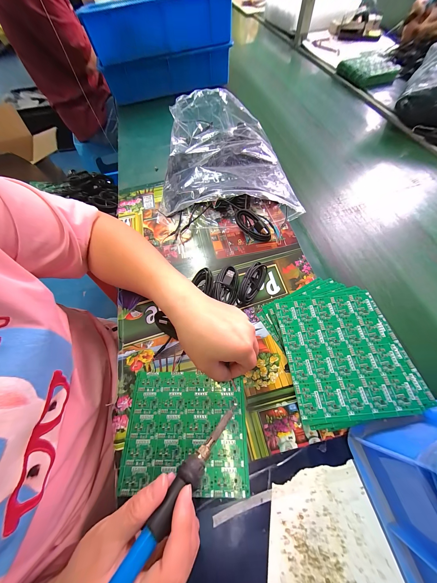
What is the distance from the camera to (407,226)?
1.169 feet

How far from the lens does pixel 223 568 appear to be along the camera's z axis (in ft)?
0.60

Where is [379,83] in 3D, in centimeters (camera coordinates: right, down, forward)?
(48.4, -62.5, 57.3)

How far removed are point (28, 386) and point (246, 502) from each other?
0.790ft

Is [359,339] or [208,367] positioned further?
[359,339]

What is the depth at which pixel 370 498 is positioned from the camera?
0.19 meters

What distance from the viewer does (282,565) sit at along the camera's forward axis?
18.1cm

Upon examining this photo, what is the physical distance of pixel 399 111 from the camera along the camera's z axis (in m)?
0.46

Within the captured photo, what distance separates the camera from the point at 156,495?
156 mm

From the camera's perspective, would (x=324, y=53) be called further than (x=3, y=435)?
Yes

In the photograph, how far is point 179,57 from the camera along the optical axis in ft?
1.79

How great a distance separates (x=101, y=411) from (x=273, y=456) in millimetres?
217

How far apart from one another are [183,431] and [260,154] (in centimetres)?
49.4

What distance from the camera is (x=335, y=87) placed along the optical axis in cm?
65.2

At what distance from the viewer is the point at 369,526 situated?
0.19m

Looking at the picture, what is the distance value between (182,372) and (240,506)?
0.15 metres

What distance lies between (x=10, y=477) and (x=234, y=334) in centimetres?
20.3

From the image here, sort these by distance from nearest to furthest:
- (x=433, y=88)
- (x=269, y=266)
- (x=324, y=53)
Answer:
(x=269, y=266)
(x=433, y=88)
(x=324, y=53)

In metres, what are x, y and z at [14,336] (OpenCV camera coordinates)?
(-0.172, 0.038, 0.161)

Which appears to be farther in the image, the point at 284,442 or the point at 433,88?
the point at 433,88

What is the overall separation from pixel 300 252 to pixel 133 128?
0.61 m

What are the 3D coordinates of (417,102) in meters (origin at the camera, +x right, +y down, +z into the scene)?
(0.457, -0.434, 0.439)

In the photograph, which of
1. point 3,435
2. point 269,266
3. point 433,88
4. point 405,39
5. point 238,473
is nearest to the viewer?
point 3,435
